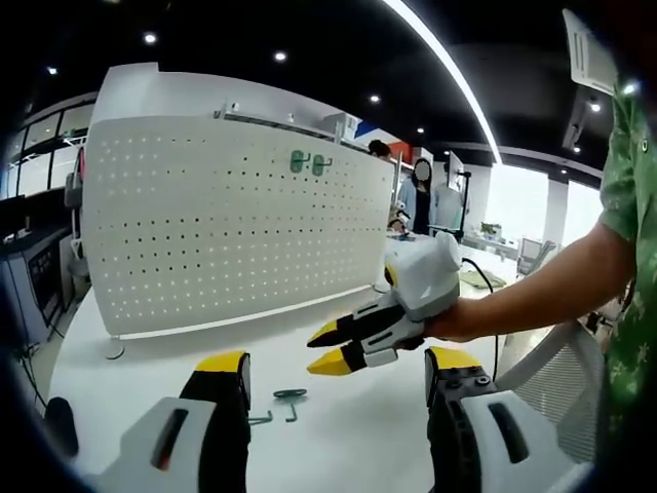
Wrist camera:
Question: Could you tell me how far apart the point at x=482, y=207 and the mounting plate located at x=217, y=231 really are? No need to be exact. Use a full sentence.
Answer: Taking depth into account, the point at x=482, y=207 and the mounting plate located at x=217, y=231 are 19 feet apart.

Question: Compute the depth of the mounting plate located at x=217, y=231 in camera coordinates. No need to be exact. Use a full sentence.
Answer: By my estimate, the mounting plate located at x=217, y=231 is 1 foot from the camera.

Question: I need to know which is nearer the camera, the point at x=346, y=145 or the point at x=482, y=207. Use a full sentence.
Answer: Of the two, the point at x=346, y=145 and the point at x=482, y=207, the one nearest the camera is the point at x=346, y=145.

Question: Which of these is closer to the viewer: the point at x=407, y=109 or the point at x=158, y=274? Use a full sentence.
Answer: Between the point at x=407, y=109 and the point at x=158, y=274, the one more in the foreground is the point at x=158, y=274.

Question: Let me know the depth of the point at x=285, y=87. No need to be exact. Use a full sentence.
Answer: By my estimate, the point at x=285, y=87 is 8 feet from the camera.

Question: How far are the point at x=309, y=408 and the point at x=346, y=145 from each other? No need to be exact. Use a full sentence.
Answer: A straight line from the point at x=309, y=408 to the point at x=346, y=145 would be 10 feet long.

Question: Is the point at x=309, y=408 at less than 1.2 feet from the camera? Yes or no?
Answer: Yes.

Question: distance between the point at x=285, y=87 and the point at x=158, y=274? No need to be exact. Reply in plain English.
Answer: Straight-line distance, the point at x=285, y=87 to the point at x=158, y=274: 11 feet.

